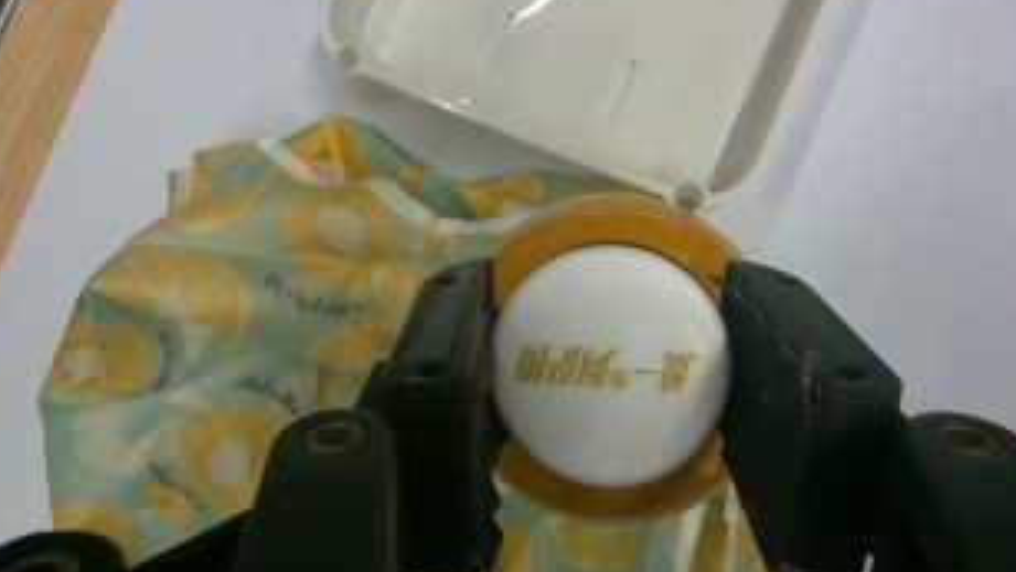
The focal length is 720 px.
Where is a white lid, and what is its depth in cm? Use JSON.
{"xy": [607, 332], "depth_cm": 9.5}
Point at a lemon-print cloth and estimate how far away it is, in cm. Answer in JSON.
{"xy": [236, 319], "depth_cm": 26.0}
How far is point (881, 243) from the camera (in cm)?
32.1
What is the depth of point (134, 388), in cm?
27.5
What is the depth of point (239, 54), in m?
0.367
